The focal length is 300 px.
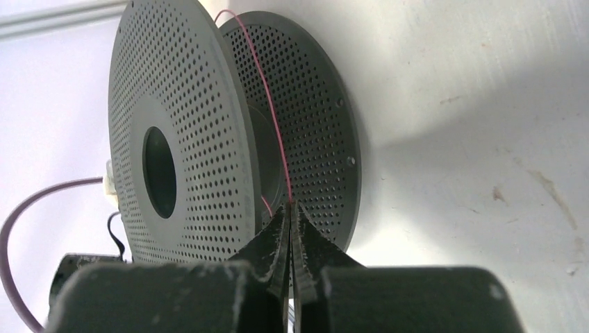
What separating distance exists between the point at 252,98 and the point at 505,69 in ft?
0.500

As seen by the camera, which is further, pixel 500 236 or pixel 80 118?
pixel 80 118

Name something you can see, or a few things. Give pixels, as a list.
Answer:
- hair-thin red cable (271, 104)

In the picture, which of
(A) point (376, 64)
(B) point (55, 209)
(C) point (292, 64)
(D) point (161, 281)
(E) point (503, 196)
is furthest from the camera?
(B) point (55, 209)

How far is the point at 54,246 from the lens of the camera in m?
0.606

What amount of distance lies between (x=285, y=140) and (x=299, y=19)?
0.232 feet

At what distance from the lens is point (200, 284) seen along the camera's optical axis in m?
0.030

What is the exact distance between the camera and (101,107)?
0.637m

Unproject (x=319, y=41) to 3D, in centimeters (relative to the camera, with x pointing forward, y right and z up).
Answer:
(15.5, 1.5, 6.4)

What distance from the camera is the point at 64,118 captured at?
61.5cm

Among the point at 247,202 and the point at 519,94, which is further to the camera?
the point at 247,202

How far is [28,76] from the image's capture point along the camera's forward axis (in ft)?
1.950

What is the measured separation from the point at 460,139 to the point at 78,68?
752 millimetres

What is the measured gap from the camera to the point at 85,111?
0.627 meters

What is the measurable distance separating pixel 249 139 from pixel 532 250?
0.105m

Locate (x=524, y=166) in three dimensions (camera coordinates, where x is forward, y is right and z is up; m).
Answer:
(0.090, 0.072, -0.001)

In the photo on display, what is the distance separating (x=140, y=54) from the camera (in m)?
0.161

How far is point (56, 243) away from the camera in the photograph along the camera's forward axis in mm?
607
